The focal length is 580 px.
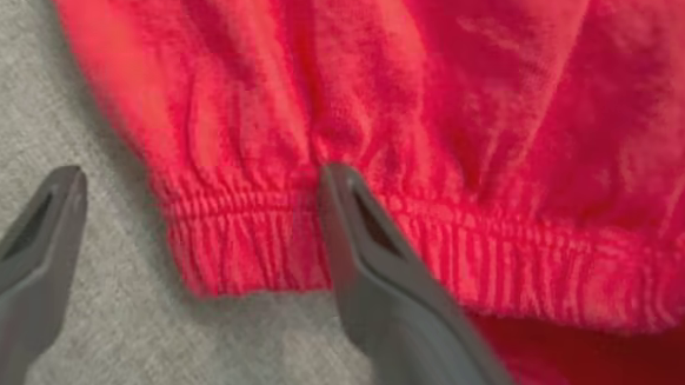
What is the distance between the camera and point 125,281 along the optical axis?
0.372 feet

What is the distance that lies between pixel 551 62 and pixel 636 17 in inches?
0.64

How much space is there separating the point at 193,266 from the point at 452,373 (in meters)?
0.055

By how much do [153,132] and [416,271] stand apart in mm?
56

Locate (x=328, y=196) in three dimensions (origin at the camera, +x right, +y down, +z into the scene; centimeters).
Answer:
(-0.2, 0.1, 10.4)

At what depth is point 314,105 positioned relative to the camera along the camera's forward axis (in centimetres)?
11.8

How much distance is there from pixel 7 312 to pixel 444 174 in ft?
0.273

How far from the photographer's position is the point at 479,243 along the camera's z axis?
120 mm

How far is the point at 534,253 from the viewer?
120 millimetres

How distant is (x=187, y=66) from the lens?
0.115 metres

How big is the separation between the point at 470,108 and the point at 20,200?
0.091 meters

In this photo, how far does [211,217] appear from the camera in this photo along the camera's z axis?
0.112 metres

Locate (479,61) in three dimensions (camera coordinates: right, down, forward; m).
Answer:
(0.025, -0.025, 0.119)

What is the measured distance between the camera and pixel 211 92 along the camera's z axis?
0.376 feet

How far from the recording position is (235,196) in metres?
0.113

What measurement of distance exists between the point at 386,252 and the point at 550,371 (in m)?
0.056

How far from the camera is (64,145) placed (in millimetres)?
115

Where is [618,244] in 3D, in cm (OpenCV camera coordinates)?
(4.8, 0.9, 12.1)
